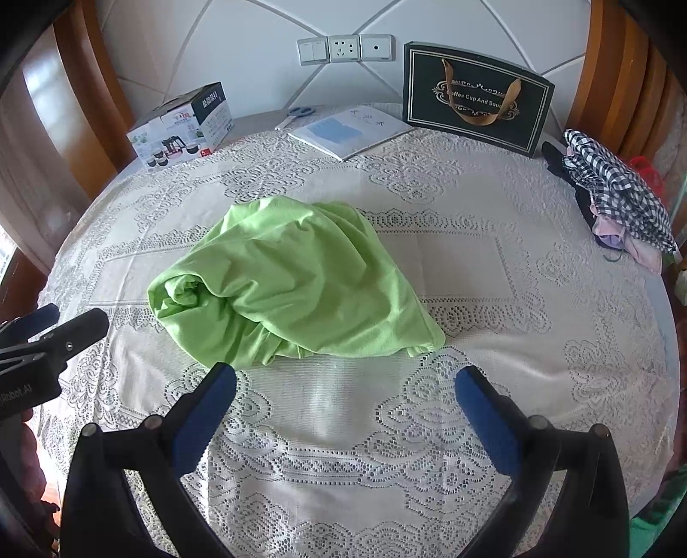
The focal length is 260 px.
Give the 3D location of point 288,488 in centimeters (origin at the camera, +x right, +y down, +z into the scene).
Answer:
(-4.7, 17.0, 17.7)

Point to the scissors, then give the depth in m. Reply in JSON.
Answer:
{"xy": [296, 114], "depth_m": 0.505}

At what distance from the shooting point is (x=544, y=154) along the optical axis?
364 millimetres

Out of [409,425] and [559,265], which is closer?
[409,425]

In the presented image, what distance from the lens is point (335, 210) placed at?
28.4 centimetres

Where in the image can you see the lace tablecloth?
[387,429]

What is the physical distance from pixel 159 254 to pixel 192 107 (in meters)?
0.301

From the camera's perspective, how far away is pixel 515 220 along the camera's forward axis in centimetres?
30.2

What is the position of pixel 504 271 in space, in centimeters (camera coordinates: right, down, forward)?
(18.6, -2.2, 26.5)

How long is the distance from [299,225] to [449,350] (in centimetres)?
18.7

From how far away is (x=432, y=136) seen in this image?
417 mm

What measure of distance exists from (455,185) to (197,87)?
2.692 ft

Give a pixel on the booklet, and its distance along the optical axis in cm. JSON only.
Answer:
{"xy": [348, 131], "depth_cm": 42.1}

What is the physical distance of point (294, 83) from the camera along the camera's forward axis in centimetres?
58.0

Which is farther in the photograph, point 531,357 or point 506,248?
point 506,248

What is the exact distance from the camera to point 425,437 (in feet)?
0.631

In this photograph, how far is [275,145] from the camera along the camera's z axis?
1.439 ft

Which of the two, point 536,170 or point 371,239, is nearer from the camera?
point 371,239

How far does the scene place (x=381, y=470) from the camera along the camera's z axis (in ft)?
0.597

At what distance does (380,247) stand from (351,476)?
213mm
